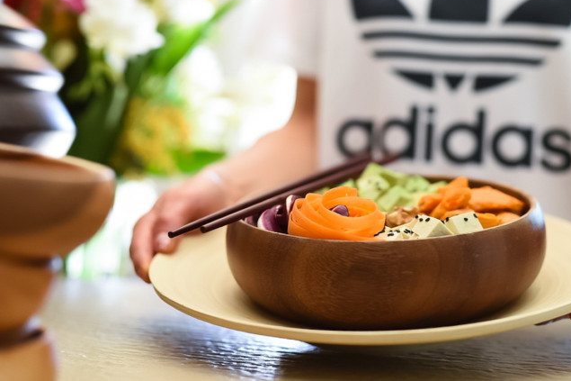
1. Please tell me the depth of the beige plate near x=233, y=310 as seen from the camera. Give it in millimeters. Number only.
625
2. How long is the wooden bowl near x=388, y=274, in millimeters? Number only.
166
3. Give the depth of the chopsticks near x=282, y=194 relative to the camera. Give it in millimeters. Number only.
700
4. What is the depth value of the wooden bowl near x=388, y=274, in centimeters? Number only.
55.9
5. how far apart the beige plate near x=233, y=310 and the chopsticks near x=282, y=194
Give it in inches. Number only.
4.0
